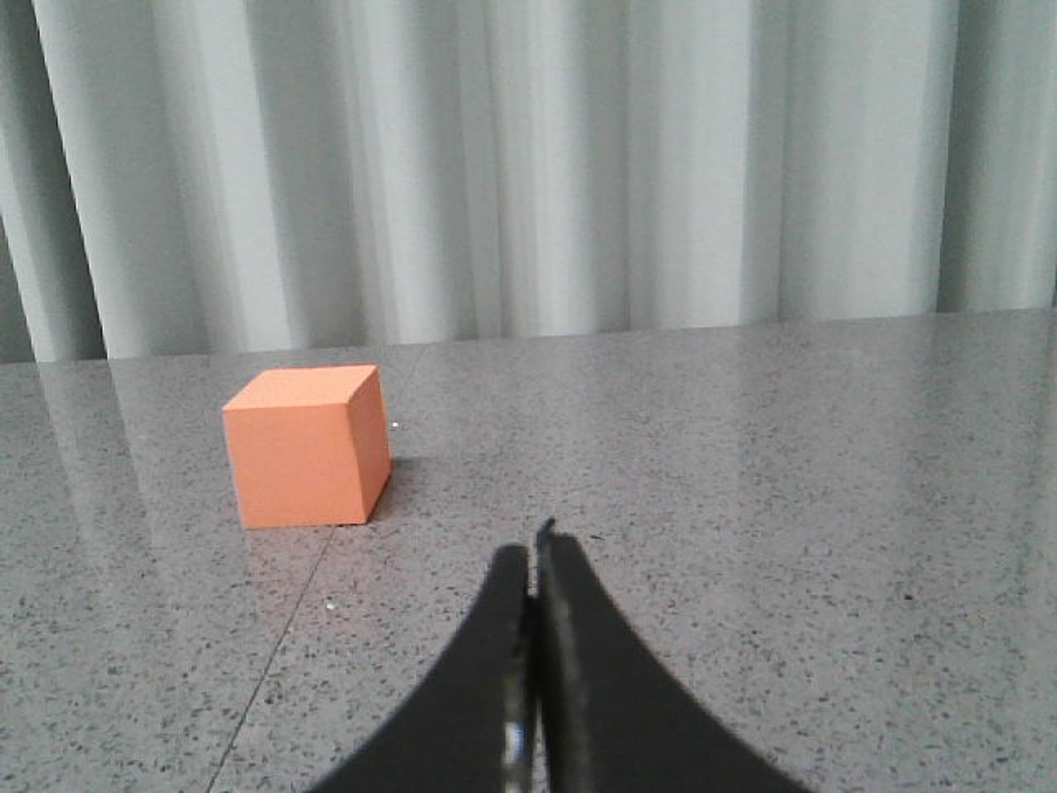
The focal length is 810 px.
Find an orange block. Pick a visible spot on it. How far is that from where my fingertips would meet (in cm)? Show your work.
Where the fingertips would meet: pixel (544, 600), depth ≈ 11.7 cm
Orange block: pixel (303, 428), depth ≈ 38.1 cm
Forward = object depth − fingertip depth = 38.1 − 11.7 = 26.4 cm
Right of the fingertips ≈ -10.6 cm
Down from the fingertips ≈ -0.8 cm
Straight-line distance = √(forward² + right² + down²) = √(26.4² + (-10.6)² + (-0.8)²) = 28.5 cm
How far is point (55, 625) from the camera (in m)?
0.33
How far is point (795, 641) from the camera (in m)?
0.29
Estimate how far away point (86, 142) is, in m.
0.66
